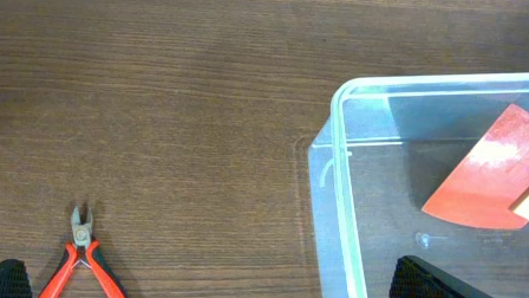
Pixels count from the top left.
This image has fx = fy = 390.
1. Check whether the orange-bladed scraper seen at (517, 155) lies right of the TCP.
yes
2. find the forward offset of the orange-bladed scraper seen at (517, 155) from the fingertips along the gripper's pointing direction
Tell me briefly.
About 17.1 cm along the axis.
